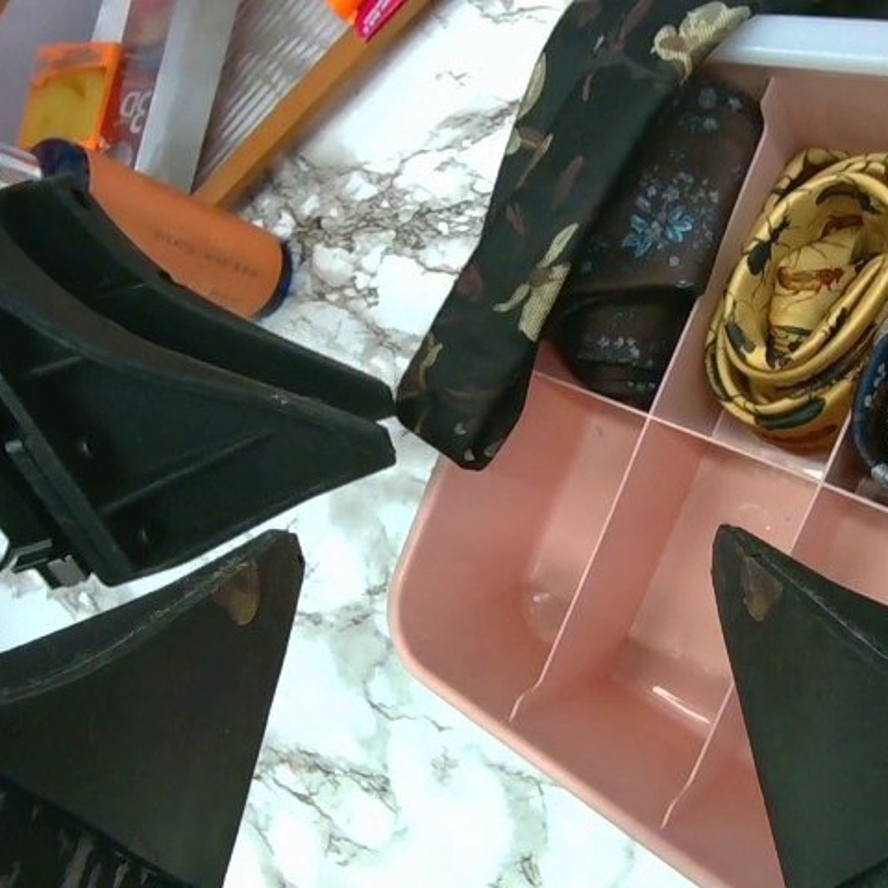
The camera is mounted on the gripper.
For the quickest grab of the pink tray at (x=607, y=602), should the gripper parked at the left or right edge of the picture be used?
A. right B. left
A
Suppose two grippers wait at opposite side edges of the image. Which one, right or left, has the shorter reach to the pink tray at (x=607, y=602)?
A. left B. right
B
